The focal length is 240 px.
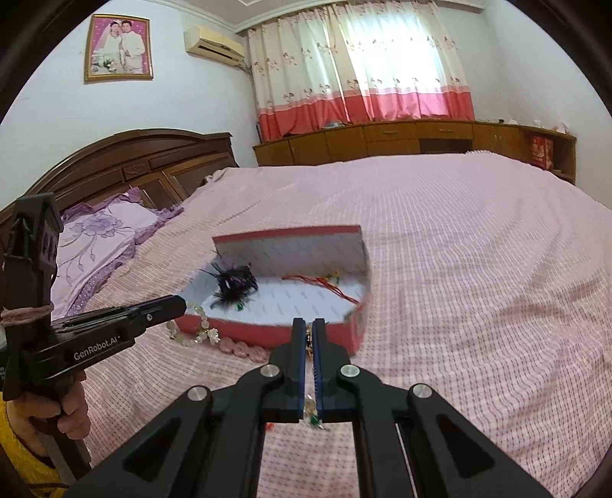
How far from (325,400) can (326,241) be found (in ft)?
0.957

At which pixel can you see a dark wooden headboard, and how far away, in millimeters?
(126,160), 877 millimeters

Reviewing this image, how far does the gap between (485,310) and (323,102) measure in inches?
98.36

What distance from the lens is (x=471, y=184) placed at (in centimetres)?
57.8

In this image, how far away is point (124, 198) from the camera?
79.1cm

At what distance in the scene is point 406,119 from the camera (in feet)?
6.367

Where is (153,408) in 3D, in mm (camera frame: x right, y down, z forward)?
(-175, 163, 189)

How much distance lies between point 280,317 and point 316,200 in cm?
49.3

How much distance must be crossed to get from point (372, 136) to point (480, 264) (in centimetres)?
205.3

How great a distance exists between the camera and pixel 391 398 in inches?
2.68

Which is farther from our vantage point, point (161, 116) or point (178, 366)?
point (161, 116)

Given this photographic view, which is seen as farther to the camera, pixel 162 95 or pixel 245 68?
pixel 245 68

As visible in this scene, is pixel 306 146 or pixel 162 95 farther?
pixel 306 146

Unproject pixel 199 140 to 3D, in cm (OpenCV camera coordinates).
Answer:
(-77.6, -91.4, 140.1)

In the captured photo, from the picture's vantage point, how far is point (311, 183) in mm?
937

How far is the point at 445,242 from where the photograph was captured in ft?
1.179

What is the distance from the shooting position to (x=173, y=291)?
1.380 ft

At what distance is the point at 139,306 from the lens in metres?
0.142

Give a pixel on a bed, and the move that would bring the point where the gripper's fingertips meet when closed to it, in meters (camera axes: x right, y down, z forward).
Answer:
(439, 237), offset (0.239, -0.089, 0.246)
